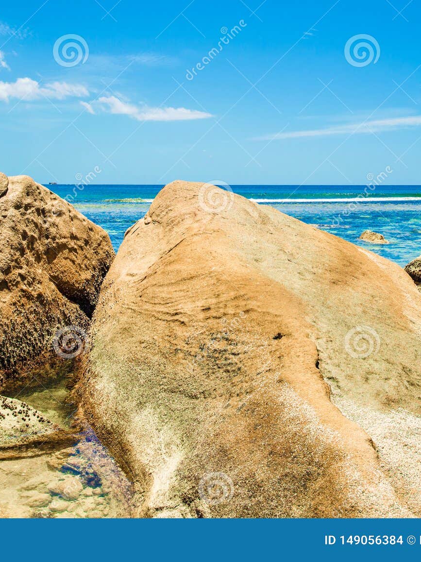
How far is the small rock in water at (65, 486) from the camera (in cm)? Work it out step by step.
Endpoints: (47, 488), (83, 488)
Actual size ≈ 35.7 cm
Size in pixels = 83 − 47 = 36 px
Focal length ≈ 530 px
Distance = focal length × actual size / size in pixels = 530 × 35.7 / 36 = 525.6 cm
